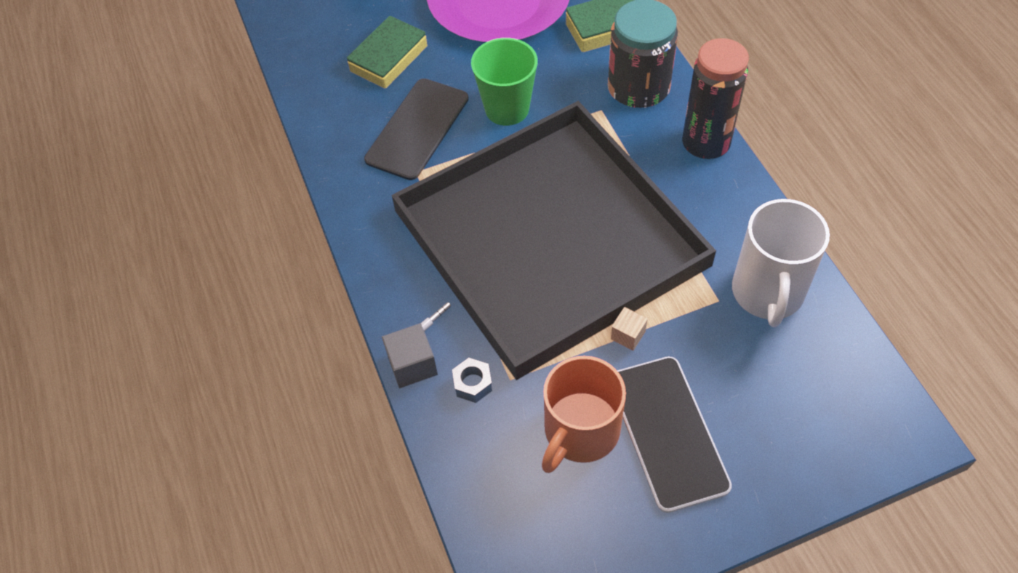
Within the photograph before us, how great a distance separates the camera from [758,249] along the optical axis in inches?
39.14

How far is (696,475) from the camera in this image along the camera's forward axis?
97.5 centimetres

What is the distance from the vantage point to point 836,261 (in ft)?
6.74

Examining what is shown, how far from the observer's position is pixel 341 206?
3.886ft

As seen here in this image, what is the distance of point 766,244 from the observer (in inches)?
42.97

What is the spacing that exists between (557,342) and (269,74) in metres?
0.57

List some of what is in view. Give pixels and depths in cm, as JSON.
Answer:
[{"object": "cube", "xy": [628, 329], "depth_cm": 104.5}, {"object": "cup", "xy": [505, 69], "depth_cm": 124.0}]

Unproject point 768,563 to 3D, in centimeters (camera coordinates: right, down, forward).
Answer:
(45.9, 48.8, 172.2)

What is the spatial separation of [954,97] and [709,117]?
142.9 centimetres

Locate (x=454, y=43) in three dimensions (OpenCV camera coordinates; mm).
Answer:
(-75, -330, 1326)

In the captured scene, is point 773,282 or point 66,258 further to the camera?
point 66,258

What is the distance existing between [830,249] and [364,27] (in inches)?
46.15

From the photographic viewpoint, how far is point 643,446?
0.99 meters

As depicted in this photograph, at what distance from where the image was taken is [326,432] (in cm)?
189.0

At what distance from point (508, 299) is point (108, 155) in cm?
155.0

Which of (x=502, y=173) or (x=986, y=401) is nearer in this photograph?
(x=502, y=173)

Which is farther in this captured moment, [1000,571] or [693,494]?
[1000,571]

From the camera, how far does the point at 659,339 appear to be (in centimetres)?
106.9
